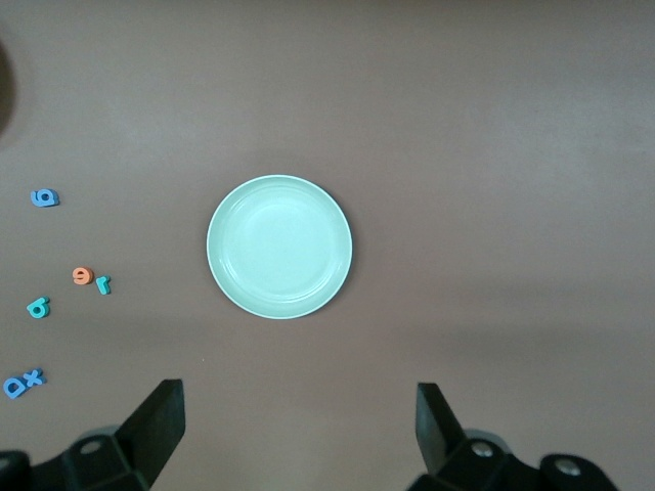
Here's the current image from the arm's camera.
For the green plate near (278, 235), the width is 7.8 inches.
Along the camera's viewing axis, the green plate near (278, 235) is 21.9 inches out.
